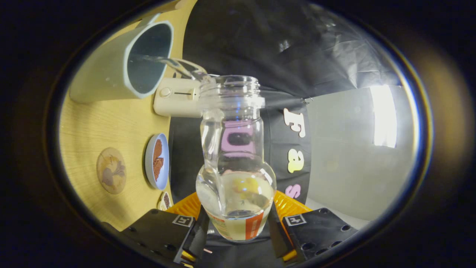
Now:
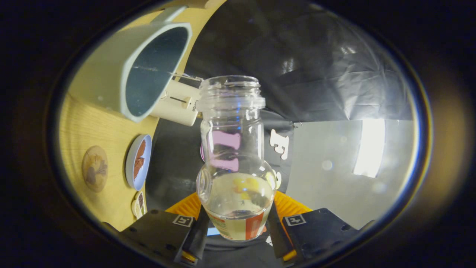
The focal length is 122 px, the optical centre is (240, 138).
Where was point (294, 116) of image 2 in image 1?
[303, 92]
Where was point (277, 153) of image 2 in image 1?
[295, 132]
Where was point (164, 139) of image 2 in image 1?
[181, 137]
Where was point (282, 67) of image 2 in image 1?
[277, 47]
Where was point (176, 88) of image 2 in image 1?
[178, 83]
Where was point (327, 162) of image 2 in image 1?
[345, 136]
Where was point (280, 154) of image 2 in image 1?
[297, 132]
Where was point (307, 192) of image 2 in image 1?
[331, 169]
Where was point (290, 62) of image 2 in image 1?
[283, 41]
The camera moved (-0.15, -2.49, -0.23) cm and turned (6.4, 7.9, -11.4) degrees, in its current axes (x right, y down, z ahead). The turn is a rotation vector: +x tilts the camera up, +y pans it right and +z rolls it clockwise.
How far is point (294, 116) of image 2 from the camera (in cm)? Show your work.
Match in image 1: (303, 92)
Lens distortion: too large to triangulate
Estimated depth: about 141.1 cm
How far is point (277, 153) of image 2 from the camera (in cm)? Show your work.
Match in image 1: (295, 132)
Lens distortion: small
With the camera's turn undone = (295, 132) rotated by (-6.4, -7.9, 11.4) degrees = (275, 154)
Disparity in x = 275 - 277 = -2 px, too small to triangulate
Estimated depth: about 130.9 cm
